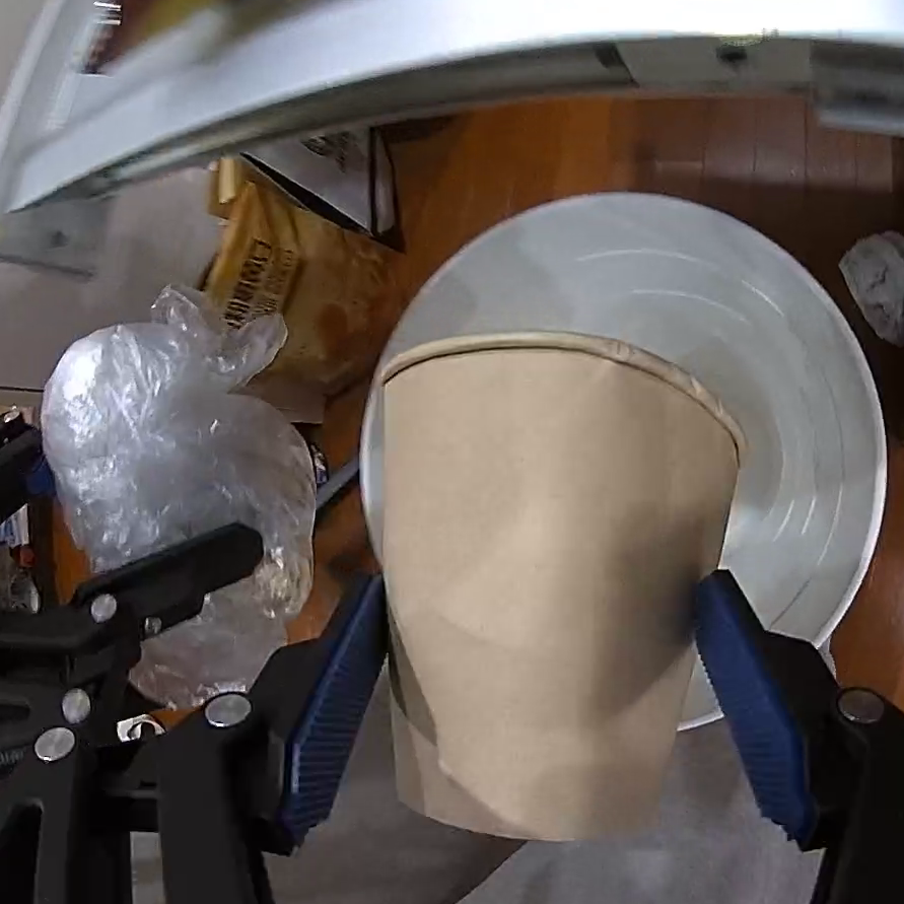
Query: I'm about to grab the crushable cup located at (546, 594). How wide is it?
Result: 58 mm
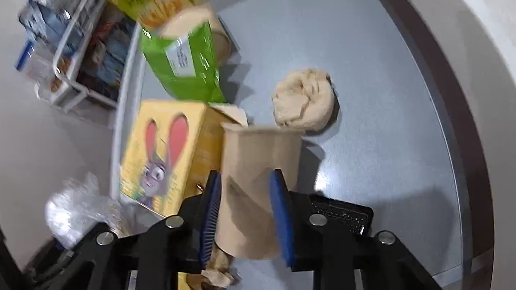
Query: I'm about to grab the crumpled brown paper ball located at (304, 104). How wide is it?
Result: 51 mm
